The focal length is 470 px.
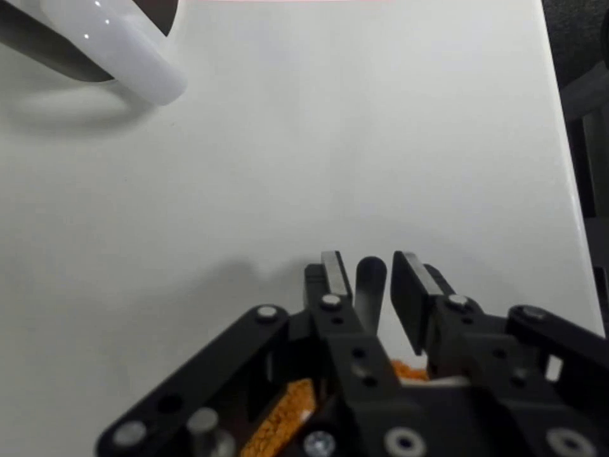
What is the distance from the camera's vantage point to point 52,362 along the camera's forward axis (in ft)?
0.761

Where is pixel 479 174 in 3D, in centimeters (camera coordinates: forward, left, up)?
(20.8, -7.8, 2.4)

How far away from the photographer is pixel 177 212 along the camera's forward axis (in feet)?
0.741

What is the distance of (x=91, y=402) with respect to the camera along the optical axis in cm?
22.8

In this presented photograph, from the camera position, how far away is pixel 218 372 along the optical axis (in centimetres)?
9.5

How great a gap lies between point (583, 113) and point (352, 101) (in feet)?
2.005

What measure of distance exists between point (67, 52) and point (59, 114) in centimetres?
4.5

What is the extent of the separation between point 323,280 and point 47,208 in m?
0.166

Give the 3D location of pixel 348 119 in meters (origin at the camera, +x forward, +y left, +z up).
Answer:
(0.216, -0.021, 0.052)

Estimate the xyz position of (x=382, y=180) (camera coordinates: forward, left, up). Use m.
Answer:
(0.214, -0.036, 0.022)

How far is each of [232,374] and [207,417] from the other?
0.012 m

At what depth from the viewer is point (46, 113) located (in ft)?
0.779

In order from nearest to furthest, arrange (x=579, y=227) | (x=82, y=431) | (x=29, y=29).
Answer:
(x=29, y=29)
(x=579, y=227)
(x=82, y=431)

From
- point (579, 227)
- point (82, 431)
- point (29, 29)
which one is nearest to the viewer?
point (29, 29)

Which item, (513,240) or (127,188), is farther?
(127,188)

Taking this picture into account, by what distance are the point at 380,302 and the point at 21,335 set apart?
0.187m

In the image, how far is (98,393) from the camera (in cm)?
22.8

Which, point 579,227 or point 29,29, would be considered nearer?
point 29,29

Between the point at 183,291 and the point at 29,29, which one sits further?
the point at 183,291

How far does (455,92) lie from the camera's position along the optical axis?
0.210m

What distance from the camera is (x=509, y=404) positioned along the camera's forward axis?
3.40 inches

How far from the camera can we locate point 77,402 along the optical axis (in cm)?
22.9

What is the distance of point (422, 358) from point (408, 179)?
7.9 centimetres
